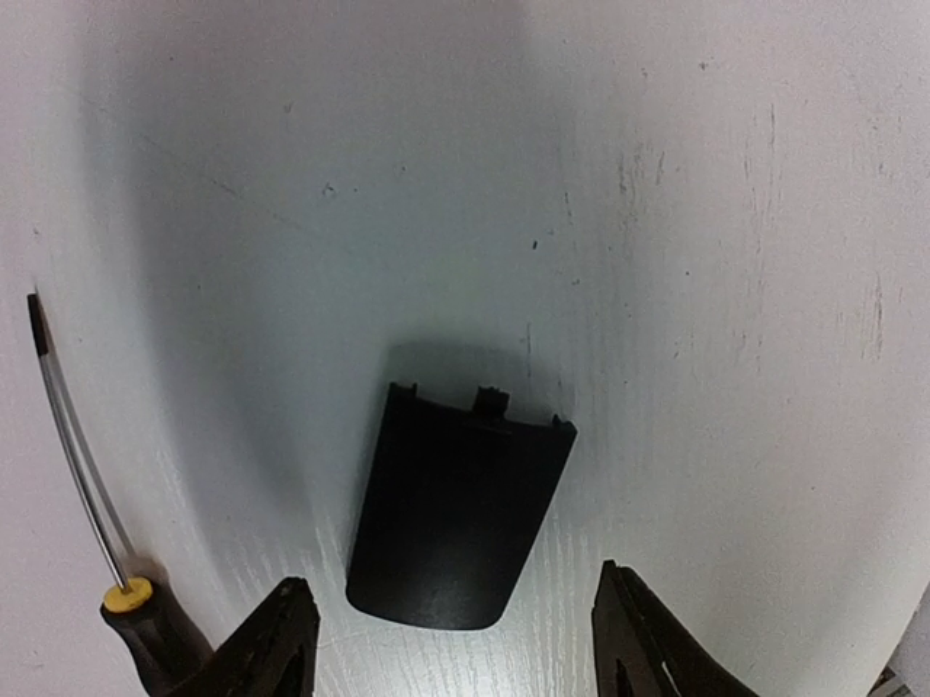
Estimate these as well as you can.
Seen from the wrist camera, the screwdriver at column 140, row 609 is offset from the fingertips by 7.7 centimetres to the left.
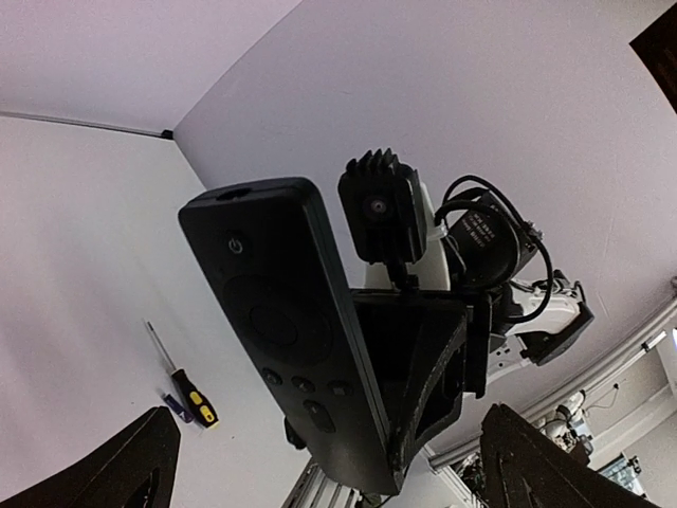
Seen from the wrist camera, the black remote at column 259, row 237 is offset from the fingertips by 1.5 centimetres to the left.
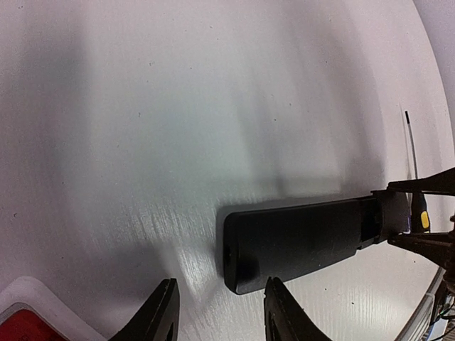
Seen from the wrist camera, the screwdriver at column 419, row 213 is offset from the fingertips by 21.1 centimetres to the right.
